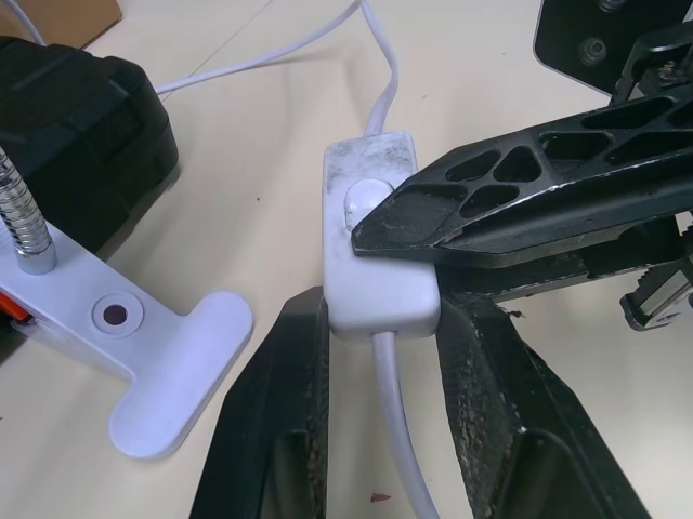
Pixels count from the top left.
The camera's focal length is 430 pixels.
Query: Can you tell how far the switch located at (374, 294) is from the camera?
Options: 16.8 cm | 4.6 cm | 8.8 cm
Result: 8.8 cm
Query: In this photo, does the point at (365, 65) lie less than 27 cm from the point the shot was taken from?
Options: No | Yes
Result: No
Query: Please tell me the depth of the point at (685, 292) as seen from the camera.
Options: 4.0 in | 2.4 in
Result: 4.0 in
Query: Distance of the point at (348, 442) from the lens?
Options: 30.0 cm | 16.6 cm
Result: 16.6 cm
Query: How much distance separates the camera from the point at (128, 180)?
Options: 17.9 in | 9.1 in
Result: 9.1 in
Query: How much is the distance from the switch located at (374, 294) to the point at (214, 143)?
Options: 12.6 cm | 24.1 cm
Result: 24.1 cm
